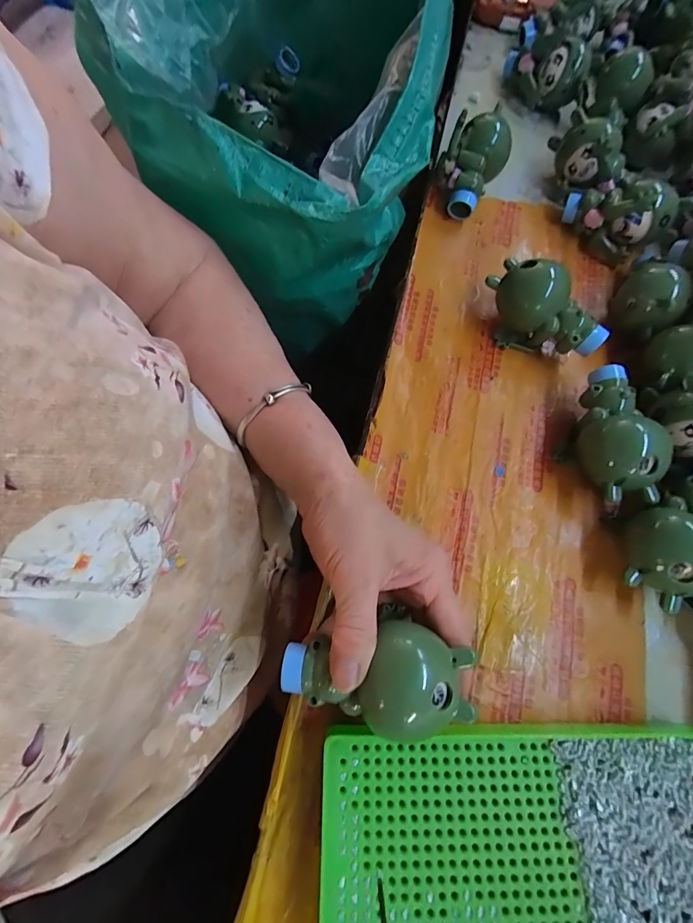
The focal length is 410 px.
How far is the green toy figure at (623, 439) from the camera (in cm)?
31.4
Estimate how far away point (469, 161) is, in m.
0.372
